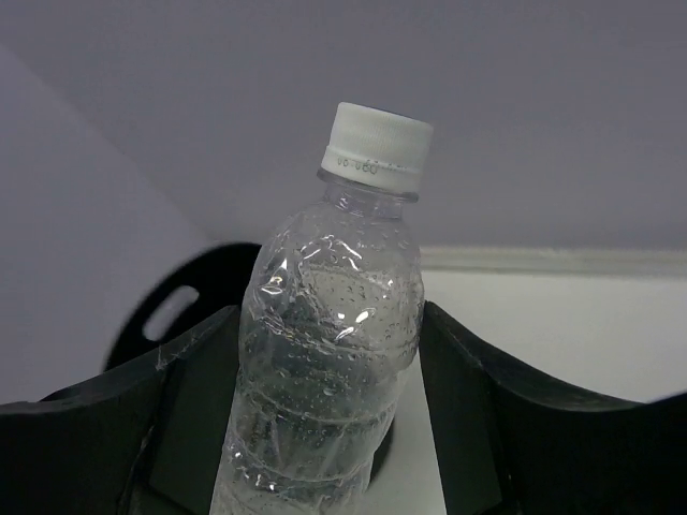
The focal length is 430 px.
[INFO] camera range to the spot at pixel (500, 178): 46.9 centimeters
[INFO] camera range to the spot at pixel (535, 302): 49.4 centimeters
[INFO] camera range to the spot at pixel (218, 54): 43.6 centimeters
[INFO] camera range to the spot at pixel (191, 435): 9.9 centimeters
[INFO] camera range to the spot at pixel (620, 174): 41.8 centimeters
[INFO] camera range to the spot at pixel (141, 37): 44.4 centimeters
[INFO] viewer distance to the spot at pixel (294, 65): 42.3 centimeters
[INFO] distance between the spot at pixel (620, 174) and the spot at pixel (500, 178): 11.4 centimeters
